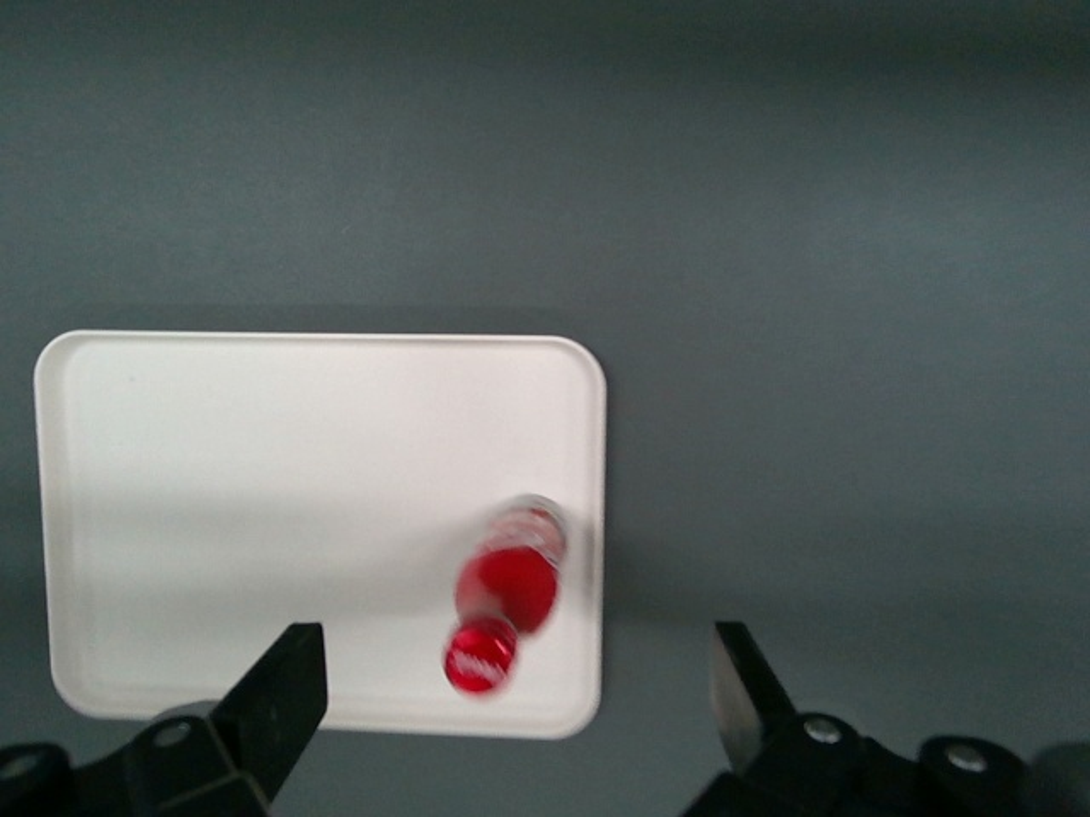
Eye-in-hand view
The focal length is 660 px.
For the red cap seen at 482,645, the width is 3.0 cm.
